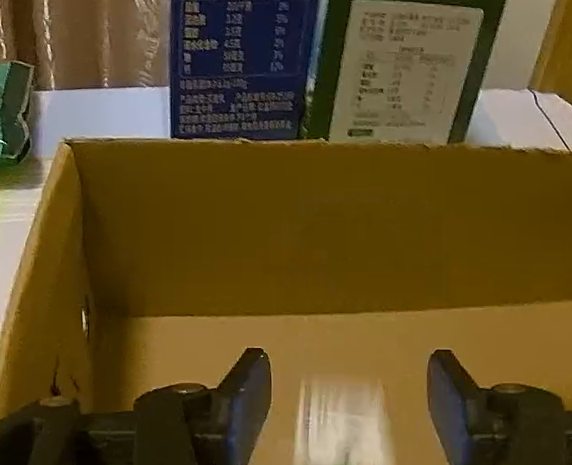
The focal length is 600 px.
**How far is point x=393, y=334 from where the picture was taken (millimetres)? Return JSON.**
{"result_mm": 357}

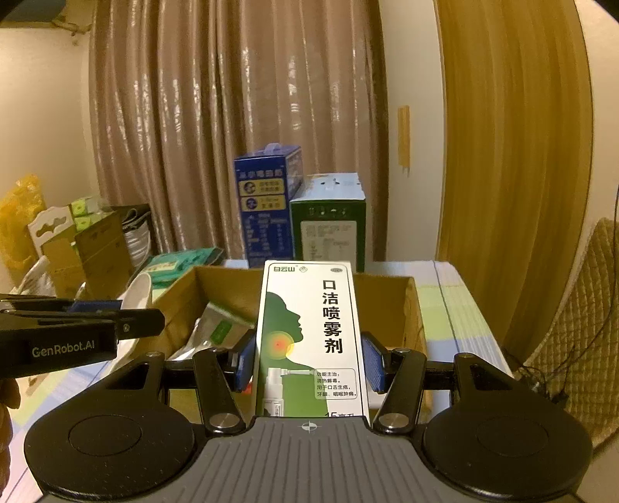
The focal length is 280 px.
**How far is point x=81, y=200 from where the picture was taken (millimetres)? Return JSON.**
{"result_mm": 1089}

